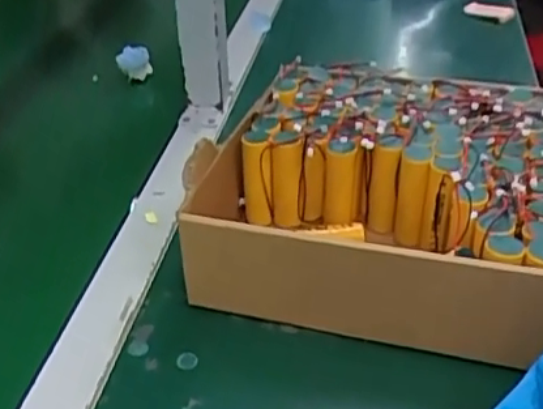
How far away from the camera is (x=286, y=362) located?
1.499ft

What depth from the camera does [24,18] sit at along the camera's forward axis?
117.7 centimetres

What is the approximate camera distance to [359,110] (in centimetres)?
55.9

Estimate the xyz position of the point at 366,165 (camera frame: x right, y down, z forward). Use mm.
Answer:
(66, -27, 522)

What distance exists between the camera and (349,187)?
21.41 inches

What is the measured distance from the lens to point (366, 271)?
43.1cm

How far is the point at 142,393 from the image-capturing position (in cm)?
43.0

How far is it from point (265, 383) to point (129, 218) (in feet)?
0.65

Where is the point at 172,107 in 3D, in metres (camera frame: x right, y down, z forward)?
(-0.110, -0.108, 0.826)

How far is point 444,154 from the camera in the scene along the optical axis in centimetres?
51.9

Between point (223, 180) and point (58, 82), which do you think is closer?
point (223, 180)

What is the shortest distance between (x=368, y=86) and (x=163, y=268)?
22.1cm

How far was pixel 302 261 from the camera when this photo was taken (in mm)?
440

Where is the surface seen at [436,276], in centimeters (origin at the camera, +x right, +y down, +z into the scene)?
(9.3, 4.1, 41.9)

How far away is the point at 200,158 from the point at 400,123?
15.7 cm

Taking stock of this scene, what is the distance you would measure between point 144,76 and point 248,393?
0.47m

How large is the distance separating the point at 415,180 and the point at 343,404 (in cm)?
16.7

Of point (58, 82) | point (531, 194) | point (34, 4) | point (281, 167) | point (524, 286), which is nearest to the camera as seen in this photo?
point (524, 286)

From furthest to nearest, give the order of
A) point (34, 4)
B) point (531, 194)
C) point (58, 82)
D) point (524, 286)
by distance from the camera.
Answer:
1. point (58, 82)
2. point (34, 4)
3. point (531, 194)
4. point (524, 286)

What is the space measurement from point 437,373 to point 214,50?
0.37 meters

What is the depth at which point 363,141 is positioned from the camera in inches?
20.16

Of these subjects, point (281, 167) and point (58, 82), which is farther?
point (58, 82)

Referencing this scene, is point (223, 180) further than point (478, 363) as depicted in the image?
Yes
